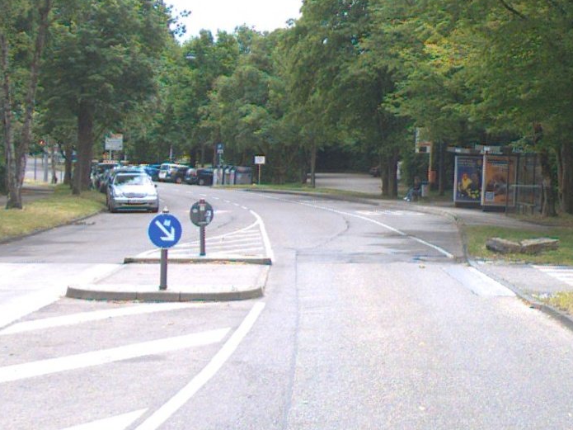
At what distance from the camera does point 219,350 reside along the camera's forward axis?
463 inches

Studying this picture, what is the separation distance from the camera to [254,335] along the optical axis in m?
12.9

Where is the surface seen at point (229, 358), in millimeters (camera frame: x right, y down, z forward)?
(-463, 1140, 11261)

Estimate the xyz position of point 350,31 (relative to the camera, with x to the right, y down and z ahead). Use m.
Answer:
(3.39, -9.18, 69.82)

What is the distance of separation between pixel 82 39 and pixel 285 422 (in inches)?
1848

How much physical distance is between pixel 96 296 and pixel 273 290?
2624 millimetres

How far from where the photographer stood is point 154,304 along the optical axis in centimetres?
1572

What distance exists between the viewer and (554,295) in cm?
1734

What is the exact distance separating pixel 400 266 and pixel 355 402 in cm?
1334

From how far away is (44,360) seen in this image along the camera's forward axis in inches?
438

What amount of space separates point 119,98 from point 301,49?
23.3 metres

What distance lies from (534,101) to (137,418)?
1124 inches

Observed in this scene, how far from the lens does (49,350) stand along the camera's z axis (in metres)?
11.6

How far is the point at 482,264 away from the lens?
22142 mm

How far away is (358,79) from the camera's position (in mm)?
68944

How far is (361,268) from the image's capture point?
2168 centimetres

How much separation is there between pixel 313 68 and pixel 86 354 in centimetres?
6569

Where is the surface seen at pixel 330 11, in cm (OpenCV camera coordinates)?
(252, -1105, 7617)
